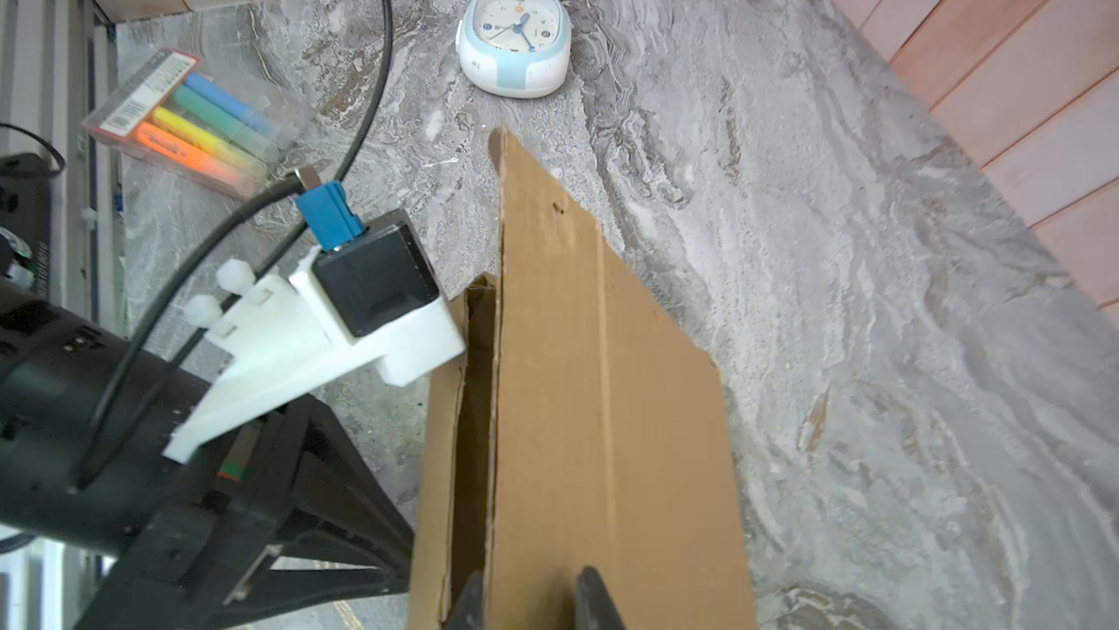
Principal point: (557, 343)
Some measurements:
**Question:** Determine the 3D coordinates of the clock in the camera frame, defined as x right, y up, z backward, and express them in cm.
**Answer:** (-1.6, 23.5, -36.6)

